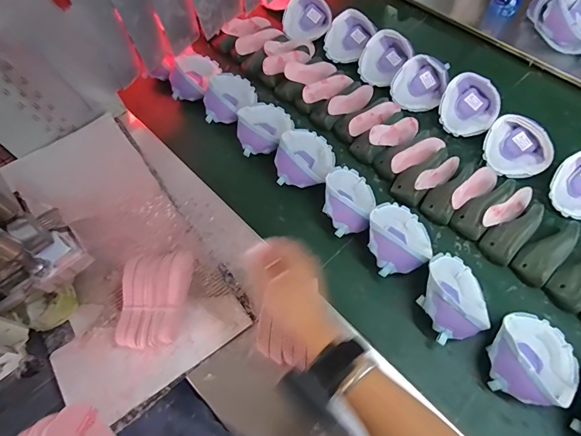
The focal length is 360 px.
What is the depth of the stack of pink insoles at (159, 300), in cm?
58.5
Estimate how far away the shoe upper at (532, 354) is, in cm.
55.0
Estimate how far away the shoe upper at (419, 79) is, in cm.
83.5
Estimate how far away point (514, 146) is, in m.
0.715
